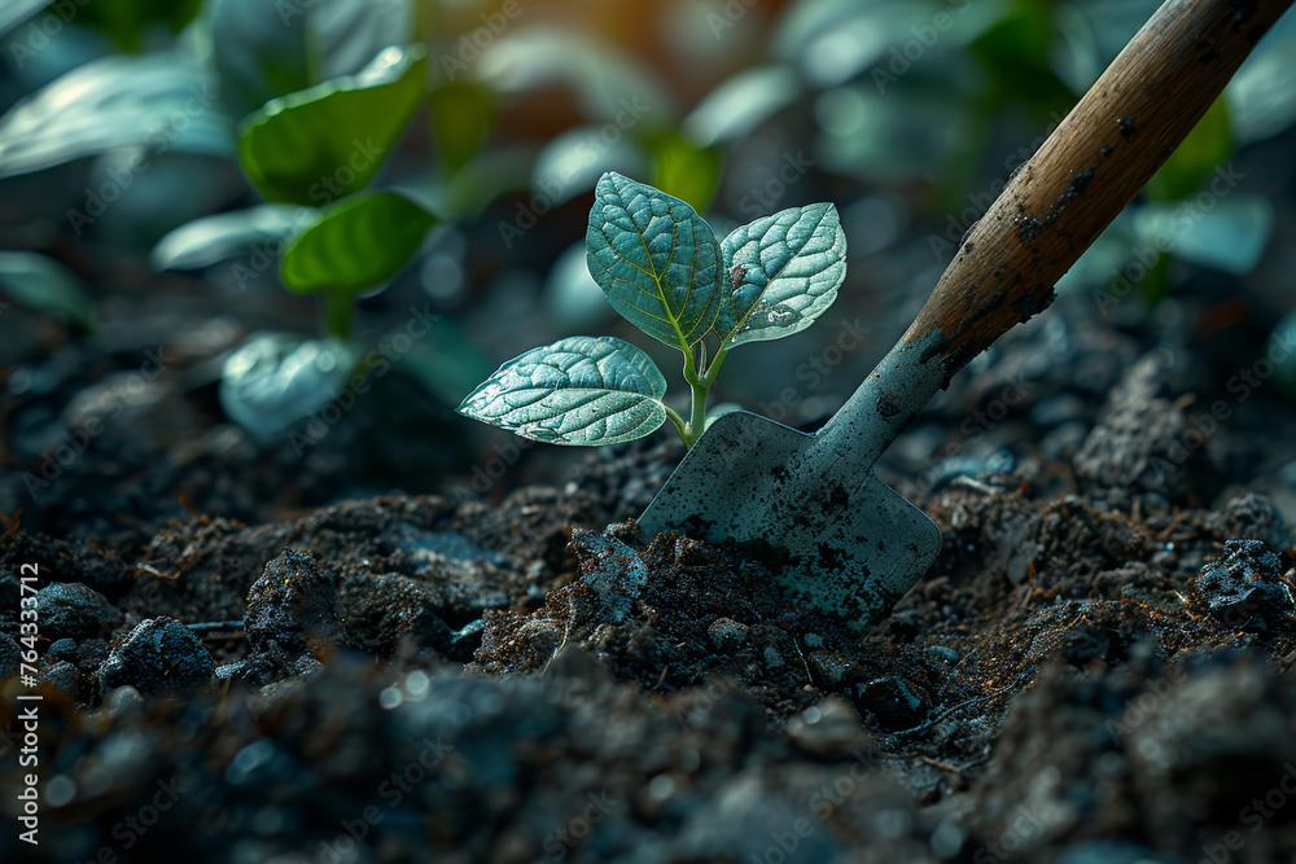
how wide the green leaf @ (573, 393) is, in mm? Around 24 mm across.
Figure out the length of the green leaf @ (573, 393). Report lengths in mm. 45 mm, roughly.
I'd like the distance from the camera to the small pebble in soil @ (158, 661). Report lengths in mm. Looks like 218 mm.
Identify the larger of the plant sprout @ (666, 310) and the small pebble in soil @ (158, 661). my pick is the plant sprout
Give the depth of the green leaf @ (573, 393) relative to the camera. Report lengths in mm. 229 mm, roughly.
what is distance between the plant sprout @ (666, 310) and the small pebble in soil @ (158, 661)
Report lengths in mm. The distance is about 133 mm.
